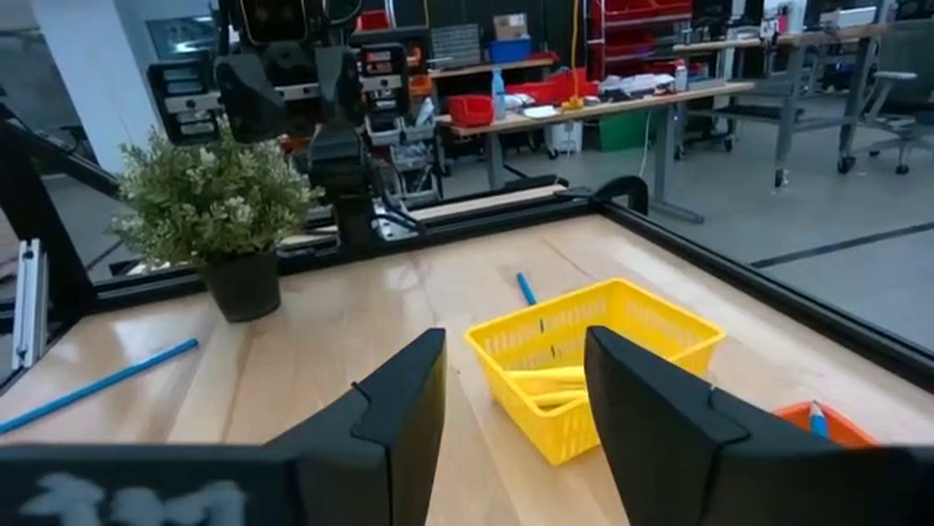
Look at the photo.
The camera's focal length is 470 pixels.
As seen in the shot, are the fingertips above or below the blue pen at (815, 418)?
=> The fingertips appear above the blue pen at (815, 418) in the shot.
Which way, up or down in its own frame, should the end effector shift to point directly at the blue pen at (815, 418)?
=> In the gripper's frame, pointing straight at the blue pen at (815, 418) requires the gripper to move down.
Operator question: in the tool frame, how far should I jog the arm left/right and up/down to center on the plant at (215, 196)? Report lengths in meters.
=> To line the gripper up with the plant at (215, 196) in its own frame, it should move 0.255 m to the left and 0.040 m down.
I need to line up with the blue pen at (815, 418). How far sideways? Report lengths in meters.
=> Something like 0.170 m to the right.
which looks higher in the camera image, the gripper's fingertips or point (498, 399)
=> The gripper's fingertips are higher in the camera image.
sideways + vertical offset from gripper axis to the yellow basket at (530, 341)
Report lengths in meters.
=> Move the gripper 0.038 m to the right and 0.135 m down.
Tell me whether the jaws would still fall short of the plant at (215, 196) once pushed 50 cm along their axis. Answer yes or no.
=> No
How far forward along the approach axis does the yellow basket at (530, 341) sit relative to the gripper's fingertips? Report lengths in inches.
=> 9.4 in from the fingertips.
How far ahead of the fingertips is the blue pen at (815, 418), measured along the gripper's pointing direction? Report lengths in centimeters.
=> 10.4 cm forward.
